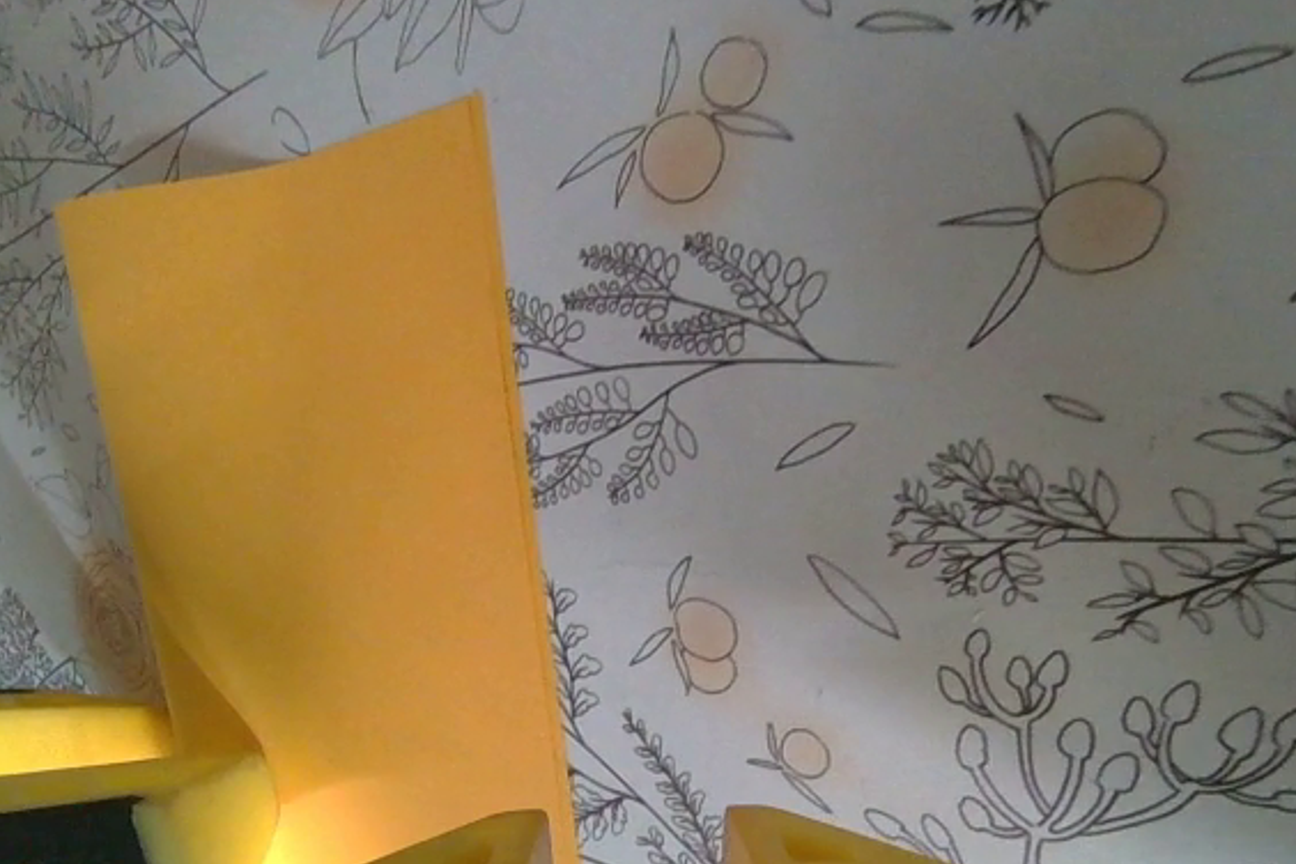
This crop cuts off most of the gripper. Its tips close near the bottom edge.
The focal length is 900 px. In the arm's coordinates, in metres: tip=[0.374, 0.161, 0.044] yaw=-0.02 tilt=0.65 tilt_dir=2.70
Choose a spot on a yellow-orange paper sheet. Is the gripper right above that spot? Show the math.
Yellow-orange paper sheet: at (295, 325)
Where the gripper would land: (770, 740)
Error right in the picture ≈ -0.085 m
Error up in the picture ≈ 0.055 m
Picture right, in the arm's axes = (cos(yaw), sin(yaw)) = (cos(-0.02), sin(-0.02)) = (1.000, -0.020)
Picture up, in the arm's axes = (-sin(yaw), cos(yaw)) = (0.020, 1.000)
Move = error right * picture right + error up * picture up = -0.085 * (1.000, -0.020) + 0.055 * (0.020, 1.000) = (-0.084, 0.057) m
New position = tip + move = (0.374, 0.161) + (-0.084, 0.057) = (0.290, 0.218) m
Length of the move = sqrt((-0.084)^2 + 0.057^2) = 0.102 m
Lined up (within 0.02 m)? 0.102 >= 0.02, so no
